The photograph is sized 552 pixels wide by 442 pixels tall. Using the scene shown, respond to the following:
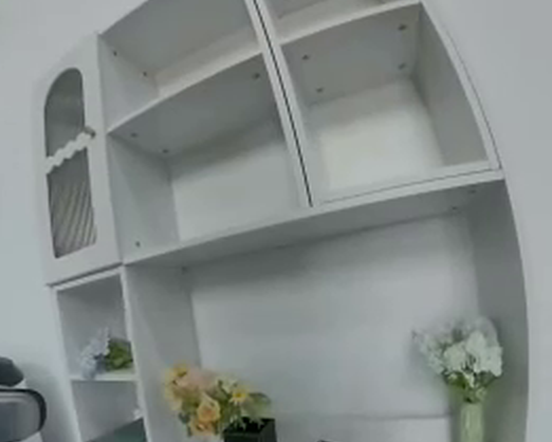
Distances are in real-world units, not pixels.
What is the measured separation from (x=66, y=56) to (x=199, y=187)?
21.98 inches

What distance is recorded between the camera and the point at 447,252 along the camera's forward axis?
27.02 inches

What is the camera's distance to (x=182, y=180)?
90.1cm

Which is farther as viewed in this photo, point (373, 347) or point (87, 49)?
point (87, 49)

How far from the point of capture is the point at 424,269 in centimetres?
69.5

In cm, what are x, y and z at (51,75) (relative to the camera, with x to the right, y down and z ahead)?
(-62.4, -47.8, 80.2)

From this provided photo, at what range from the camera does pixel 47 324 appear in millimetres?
1052

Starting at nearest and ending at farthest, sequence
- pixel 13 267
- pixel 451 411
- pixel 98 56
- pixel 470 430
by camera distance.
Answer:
pixel 470 430, pixel 451 411, pixel 98 56, pixel 13 267

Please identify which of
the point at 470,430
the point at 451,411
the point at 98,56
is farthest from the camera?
the point at 98,56

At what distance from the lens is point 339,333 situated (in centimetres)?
72.3

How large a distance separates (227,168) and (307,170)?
14.72 inches

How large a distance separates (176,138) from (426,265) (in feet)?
2.179

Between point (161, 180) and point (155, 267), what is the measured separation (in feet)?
0.864

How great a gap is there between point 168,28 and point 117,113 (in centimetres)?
29.2

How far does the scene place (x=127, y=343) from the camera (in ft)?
2.360

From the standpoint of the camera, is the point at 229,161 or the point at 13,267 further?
the point at 13,267

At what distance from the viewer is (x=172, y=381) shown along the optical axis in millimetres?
532

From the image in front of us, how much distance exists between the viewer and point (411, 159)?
2.404ft

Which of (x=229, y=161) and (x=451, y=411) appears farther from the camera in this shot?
(x=229, y=161)

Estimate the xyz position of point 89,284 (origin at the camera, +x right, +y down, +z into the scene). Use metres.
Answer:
(-0.461, 0.144, 0.695)

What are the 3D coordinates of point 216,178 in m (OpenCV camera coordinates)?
(-0.155, -0.117, 0.870)

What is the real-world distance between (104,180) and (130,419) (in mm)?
727

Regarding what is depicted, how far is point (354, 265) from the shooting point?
0.740 metres
